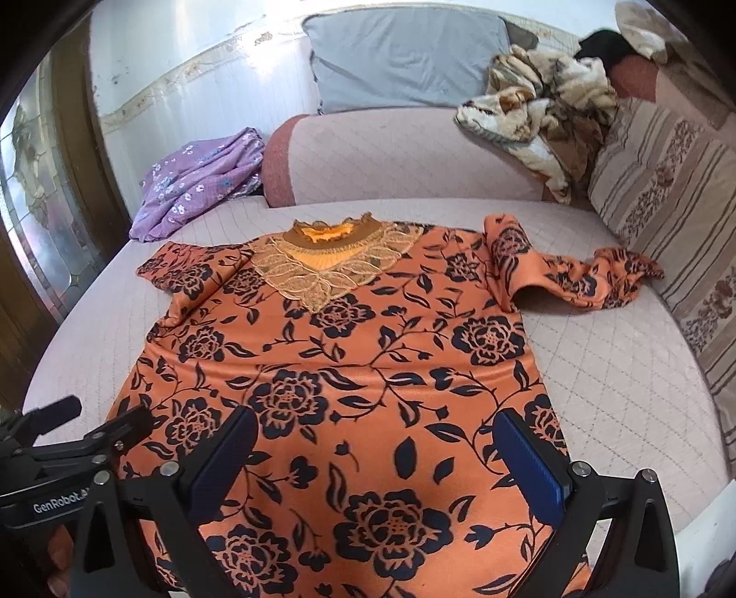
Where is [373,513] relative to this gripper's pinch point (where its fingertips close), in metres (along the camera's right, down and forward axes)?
(-0.001, 0.105, 0.045)

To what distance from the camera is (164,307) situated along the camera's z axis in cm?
36.6

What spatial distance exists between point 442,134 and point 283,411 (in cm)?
66.6

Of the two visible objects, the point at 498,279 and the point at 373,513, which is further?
the point at 498,279

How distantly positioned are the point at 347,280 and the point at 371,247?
0.084 metres

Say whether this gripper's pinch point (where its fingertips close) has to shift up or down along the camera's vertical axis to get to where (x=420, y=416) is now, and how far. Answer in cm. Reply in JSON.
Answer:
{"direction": "down", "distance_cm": 4.6}

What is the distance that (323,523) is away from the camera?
0.168 metres

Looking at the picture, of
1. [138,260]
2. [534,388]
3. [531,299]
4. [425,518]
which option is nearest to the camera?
[425,518]

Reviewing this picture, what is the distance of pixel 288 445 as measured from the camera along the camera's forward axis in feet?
0.714

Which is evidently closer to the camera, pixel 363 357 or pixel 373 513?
pixel 373 513

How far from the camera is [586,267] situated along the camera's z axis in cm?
36.6

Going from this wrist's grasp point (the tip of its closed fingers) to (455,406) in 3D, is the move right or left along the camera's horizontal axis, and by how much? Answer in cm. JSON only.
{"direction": "right", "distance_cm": 7.4}

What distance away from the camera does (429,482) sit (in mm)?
192

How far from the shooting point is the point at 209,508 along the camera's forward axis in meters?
0.062

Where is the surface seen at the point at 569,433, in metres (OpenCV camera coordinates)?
(0.187, 0.106, 0.206)

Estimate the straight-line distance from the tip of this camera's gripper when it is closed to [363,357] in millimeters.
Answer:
163

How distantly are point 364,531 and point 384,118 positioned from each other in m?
0.766

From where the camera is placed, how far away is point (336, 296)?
362 mm

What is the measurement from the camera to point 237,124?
28.45 inches

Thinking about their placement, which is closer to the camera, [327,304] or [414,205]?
[327,304]

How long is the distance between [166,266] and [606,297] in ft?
2.544

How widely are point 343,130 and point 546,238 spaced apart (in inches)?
20.50

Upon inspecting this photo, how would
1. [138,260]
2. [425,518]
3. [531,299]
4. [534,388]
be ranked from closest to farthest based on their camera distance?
1. [425,518]
2. [534,388]
3. [531,299]
4. [138,260]

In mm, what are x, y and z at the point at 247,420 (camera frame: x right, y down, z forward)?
(-51, 40, 101)

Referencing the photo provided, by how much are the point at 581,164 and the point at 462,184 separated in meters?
0.350

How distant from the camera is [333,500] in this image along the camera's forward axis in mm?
183

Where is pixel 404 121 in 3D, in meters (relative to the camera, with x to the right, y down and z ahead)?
(0.075, -0.491, 0.555)
